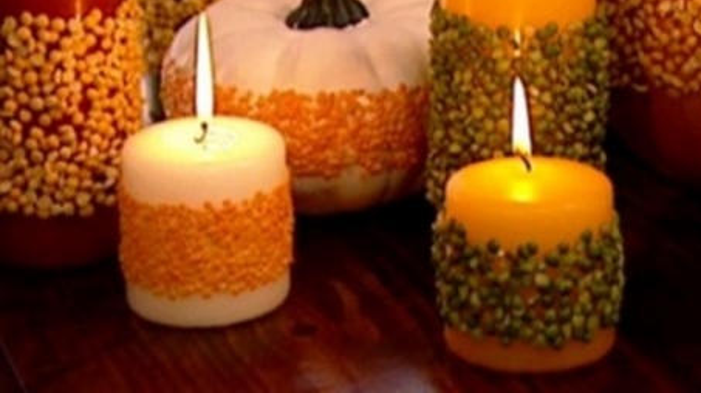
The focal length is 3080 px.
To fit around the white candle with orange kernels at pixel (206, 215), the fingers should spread 0.08m.
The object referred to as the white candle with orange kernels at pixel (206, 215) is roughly 0.14m long.
